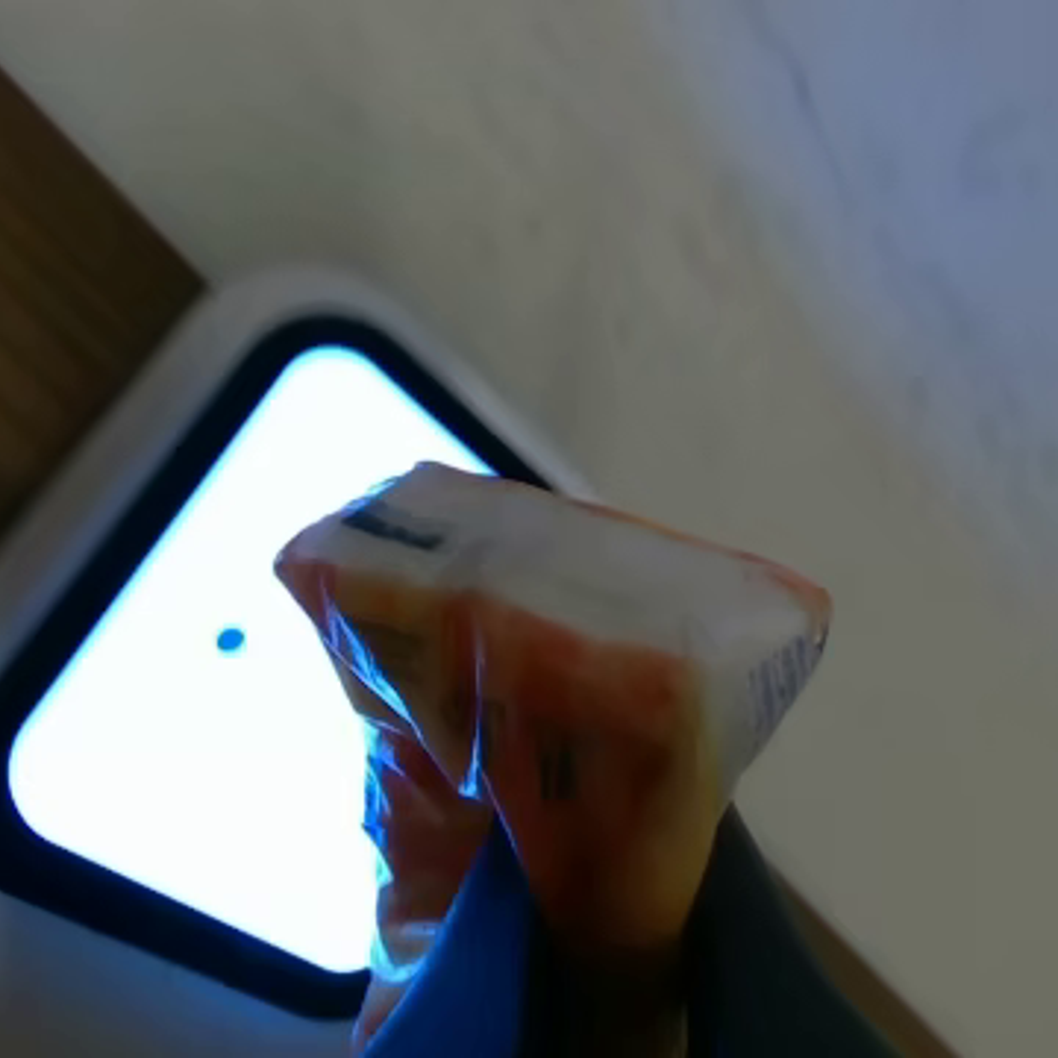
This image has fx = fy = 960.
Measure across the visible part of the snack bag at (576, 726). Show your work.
Actual span ≈ 4.2 cm
Endpoints: (370, 760), (797, 691)
Span in pixels = √((797 - 370)² + (760 - 691)²) = 433 px
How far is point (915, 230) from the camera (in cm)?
15.8
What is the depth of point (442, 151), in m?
0.174
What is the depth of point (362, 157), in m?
0.179
